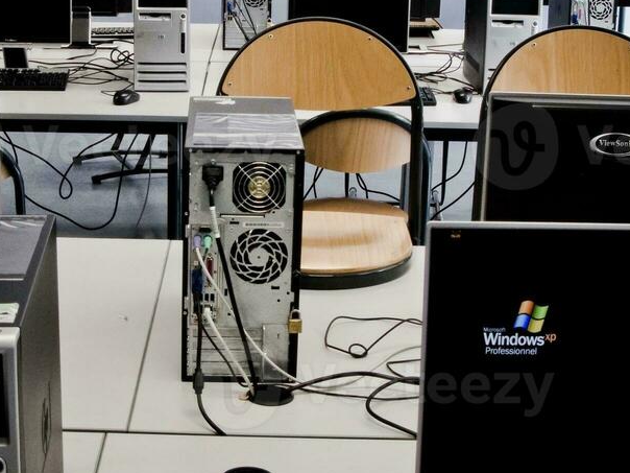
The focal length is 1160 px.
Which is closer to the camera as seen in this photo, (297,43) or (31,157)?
(297,43)

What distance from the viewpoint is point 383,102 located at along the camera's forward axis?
3301mm

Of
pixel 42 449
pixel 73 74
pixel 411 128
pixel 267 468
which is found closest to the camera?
pixel 42 449

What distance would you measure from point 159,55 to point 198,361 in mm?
2224

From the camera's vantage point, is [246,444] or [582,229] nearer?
[582,229]

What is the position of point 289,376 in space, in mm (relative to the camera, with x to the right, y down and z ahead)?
(-41, 220, 1847)

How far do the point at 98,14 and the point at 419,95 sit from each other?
1.97 m

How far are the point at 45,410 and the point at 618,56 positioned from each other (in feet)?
7.40

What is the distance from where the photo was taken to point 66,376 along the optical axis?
6.10ft

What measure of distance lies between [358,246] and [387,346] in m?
0.56

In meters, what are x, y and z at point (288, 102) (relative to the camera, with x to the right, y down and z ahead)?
(-0.05, -0.23, 2.02)

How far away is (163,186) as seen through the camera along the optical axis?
17.3ft

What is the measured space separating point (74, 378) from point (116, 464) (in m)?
0.28

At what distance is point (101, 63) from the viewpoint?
4.31 metres

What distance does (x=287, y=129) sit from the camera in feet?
5.94

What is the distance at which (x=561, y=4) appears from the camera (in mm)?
4624

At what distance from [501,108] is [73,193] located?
11.0 feet

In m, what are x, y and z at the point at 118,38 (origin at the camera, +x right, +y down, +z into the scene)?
(-0.82, -0.83, 4.79)

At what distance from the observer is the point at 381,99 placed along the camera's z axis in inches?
130

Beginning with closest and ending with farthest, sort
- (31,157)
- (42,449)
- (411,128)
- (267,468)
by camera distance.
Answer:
(42,449), (267,468), (411,128), (31,157)

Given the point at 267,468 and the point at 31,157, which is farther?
the point at 31,157

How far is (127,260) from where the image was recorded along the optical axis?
240cm

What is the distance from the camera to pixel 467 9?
4302mm
